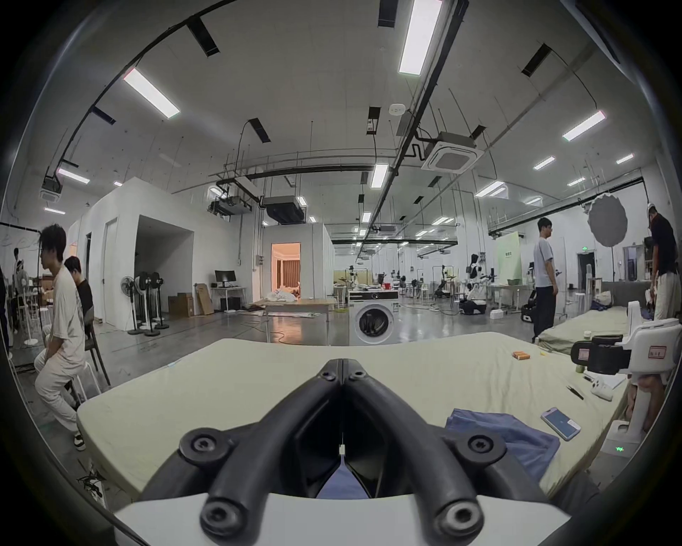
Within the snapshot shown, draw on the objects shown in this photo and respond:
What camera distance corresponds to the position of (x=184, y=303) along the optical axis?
4.270 m

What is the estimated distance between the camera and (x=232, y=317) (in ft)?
15.748

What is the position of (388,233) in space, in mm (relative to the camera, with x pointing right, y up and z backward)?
(2130, 1815, -8934)

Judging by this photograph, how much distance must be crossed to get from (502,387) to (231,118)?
6.800m

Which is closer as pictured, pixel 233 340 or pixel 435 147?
pixel 233 340

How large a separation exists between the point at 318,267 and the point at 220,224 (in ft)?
12.434

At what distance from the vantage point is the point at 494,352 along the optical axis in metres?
0.845

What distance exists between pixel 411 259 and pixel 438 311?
11.807 ft

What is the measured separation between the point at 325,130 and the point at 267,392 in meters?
6.400

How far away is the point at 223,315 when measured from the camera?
507.2cm

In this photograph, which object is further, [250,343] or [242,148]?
[242,148]

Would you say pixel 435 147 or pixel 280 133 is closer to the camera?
pixel 435 147

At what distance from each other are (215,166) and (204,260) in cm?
384.6

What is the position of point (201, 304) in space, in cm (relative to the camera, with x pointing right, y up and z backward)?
(-386.2, -87.0, -467.2)

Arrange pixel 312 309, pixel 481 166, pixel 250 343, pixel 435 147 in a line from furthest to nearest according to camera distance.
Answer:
pixel 481 166 → pixel 435 147 → pixel 312 309 → pixel 250 343

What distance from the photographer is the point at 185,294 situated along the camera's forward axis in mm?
4308

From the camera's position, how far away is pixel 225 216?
21.203 feet

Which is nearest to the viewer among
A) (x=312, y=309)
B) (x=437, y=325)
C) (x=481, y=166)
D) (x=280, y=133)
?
(x=312, y=309)

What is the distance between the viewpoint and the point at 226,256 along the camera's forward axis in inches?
240.16

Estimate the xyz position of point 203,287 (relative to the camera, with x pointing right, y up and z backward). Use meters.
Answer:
(-3.940, -0.400, -4.872)

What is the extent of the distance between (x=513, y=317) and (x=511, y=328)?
3.899 ft

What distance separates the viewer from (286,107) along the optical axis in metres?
3.897

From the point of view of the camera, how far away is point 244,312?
5614 mm
